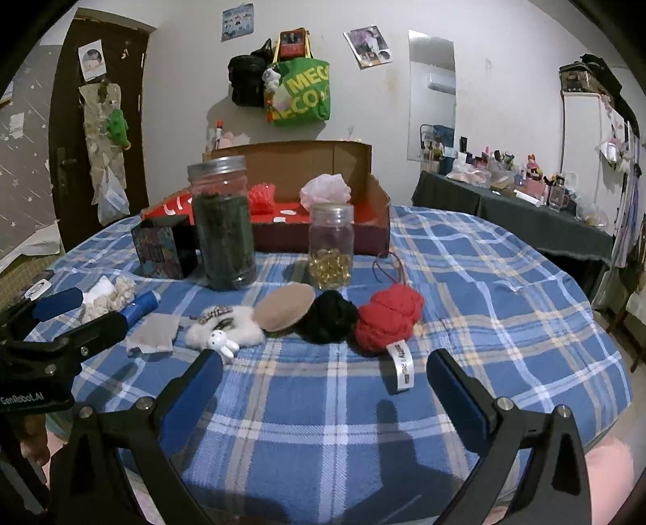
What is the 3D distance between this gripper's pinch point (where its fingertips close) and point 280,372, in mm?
44

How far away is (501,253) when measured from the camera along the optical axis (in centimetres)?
32.5

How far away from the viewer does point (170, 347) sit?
15.3cm

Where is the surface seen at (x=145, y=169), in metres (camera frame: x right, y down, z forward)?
(-1.254, -0.786, 1.282)

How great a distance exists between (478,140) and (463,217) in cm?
117.0

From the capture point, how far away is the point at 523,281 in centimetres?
24.6

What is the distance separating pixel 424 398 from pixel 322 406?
0.206 feet

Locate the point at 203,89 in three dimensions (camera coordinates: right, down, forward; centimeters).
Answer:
(-73.1, -115.8, 103.2)

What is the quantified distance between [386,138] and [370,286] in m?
1.278

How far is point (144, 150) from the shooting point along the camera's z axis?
1211 millimetres

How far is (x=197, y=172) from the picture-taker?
0.176 meters

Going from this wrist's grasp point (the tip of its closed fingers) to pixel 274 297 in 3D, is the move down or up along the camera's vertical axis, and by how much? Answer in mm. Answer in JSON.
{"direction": "up", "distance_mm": 22}

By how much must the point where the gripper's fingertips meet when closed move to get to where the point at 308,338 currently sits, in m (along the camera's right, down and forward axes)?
(-0.013, 0.007, 0.051)

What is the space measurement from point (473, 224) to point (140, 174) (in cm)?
187.3

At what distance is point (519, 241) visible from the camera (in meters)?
0.324

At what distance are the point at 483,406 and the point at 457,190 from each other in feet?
3.320

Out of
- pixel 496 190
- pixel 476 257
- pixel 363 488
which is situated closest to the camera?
pixel 363 488

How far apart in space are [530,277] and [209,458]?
0.390 m

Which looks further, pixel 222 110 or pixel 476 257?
pixel 222 110

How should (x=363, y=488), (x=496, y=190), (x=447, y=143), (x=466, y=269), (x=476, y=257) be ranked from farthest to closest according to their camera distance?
(x=447, y=143)
(x=496, y=190)
(x=476, y=257)
(x=466, y=269)
(x=363, y=488)

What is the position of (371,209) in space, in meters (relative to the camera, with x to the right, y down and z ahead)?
(0.078, -0.116, 0.391)

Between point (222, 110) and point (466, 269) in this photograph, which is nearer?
point (466, 269)

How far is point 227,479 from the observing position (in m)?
0.086

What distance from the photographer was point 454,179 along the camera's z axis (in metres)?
0.971

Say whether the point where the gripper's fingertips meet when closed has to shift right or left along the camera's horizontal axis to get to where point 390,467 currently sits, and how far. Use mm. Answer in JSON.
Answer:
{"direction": "right", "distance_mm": 32}

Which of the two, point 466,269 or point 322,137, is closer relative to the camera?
point 466,269

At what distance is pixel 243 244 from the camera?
0.224 m
